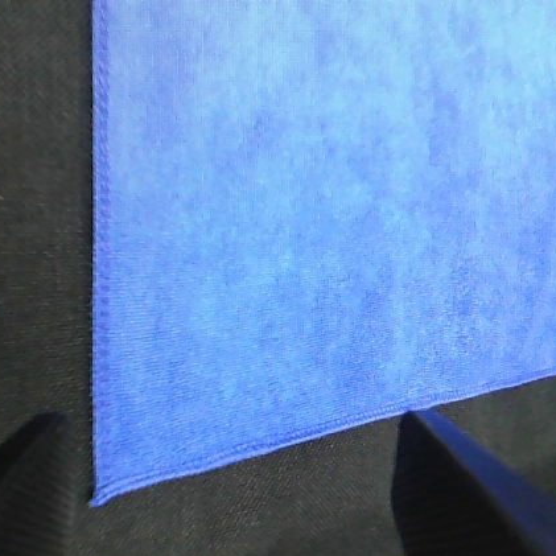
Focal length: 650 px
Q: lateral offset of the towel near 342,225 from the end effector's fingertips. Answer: right 4.9 centimetres
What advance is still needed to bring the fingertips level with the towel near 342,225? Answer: 16.6 centimetres
